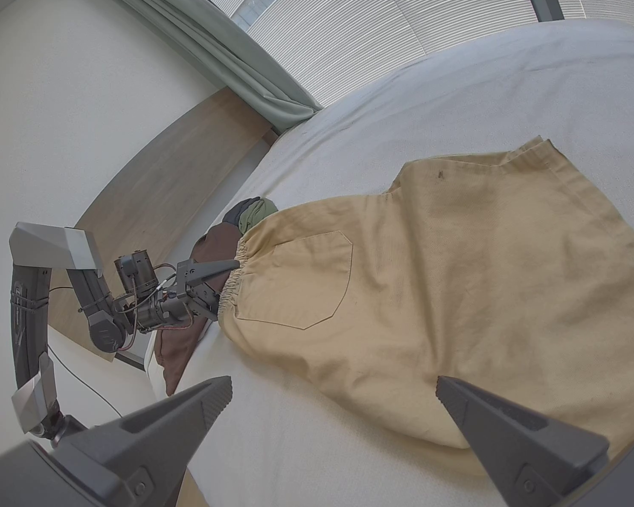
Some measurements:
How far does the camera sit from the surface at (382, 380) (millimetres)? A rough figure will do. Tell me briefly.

Maybe 131 mm.

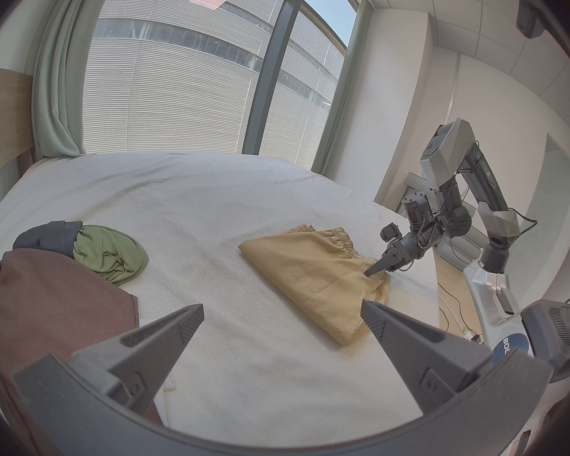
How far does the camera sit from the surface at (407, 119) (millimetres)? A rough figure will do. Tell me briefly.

Maybe 1398 mm.

